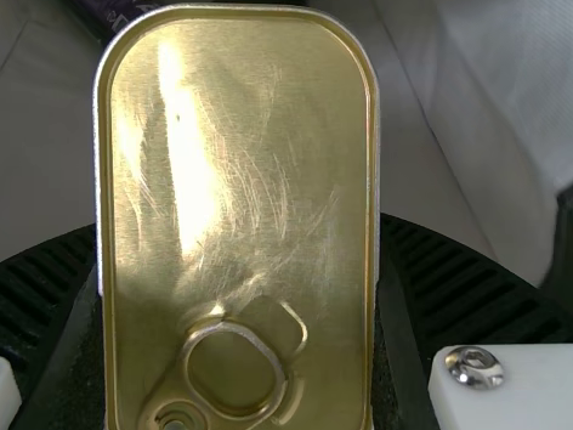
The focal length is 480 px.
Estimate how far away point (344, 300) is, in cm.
9.0
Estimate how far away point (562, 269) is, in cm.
12.5
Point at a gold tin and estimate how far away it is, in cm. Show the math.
Position in the image: (237, 111)
Opposite edges: (100, 245), (374, 245)
Size in the image = 374 - 100 = 274 px
Physical size ~ 5.0 cm
Distance = focal length * physical size / size in the image = 480 * 5.0 / 274 = 8.8 cm
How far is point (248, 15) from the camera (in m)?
0.087
